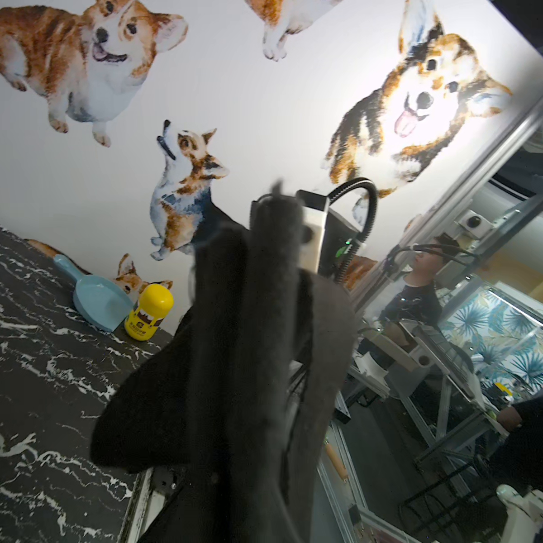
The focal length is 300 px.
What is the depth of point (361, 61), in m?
0.61
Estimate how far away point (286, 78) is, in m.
0.62
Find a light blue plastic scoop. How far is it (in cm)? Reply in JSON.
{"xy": [95, 301], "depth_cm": 70.5}
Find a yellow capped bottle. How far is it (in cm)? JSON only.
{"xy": [148, 316], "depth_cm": 67.2}
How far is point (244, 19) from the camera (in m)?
0.59
